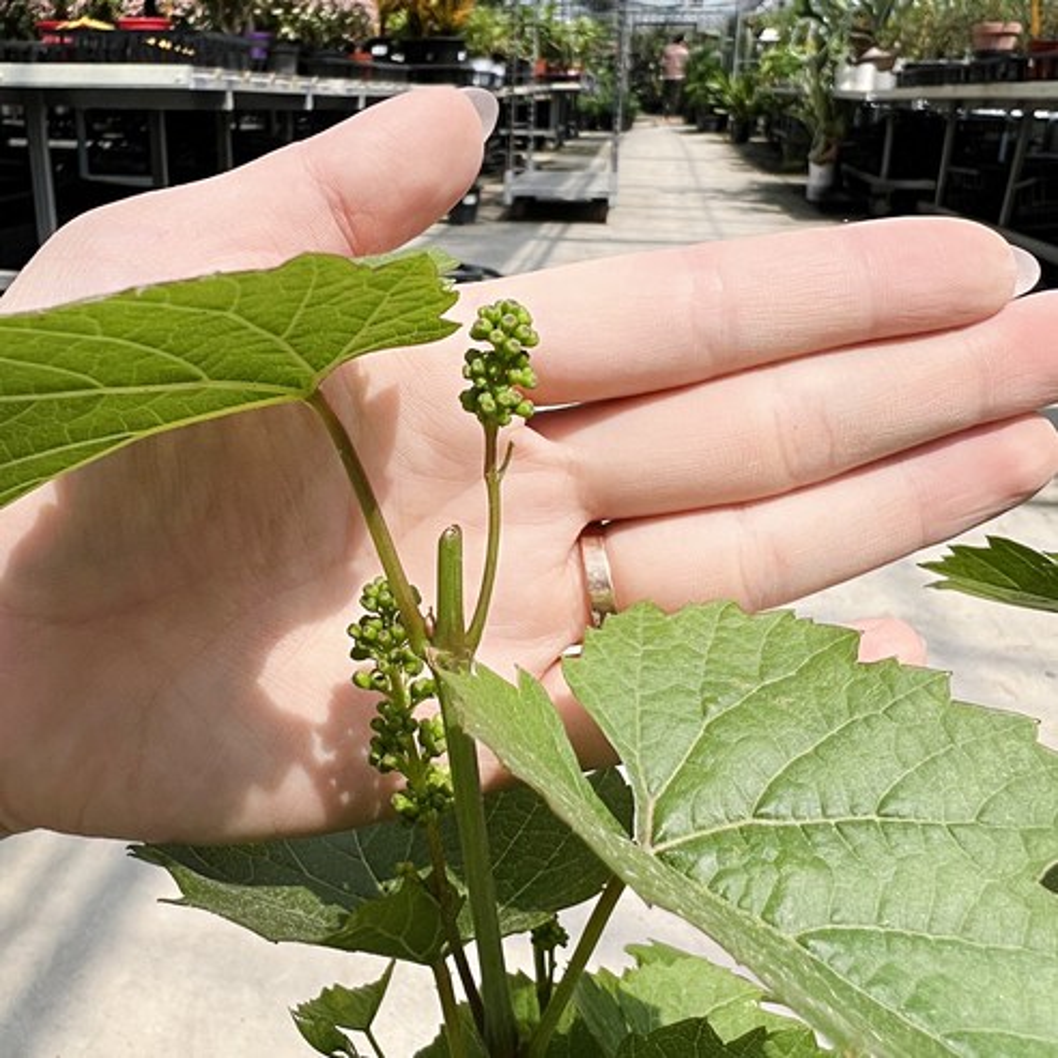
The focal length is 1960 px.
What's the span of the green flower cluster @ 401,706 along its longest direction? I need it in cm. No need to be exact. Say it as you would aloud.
three centimetres

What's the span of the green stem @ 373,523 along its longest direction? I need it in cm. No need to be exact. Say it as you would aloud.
four centimetres

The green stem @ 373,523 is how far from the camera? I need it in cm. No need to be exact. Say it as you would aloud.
twenty-six centimetres

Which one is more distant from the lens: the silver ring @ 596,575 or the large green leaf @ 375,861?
the silver ring

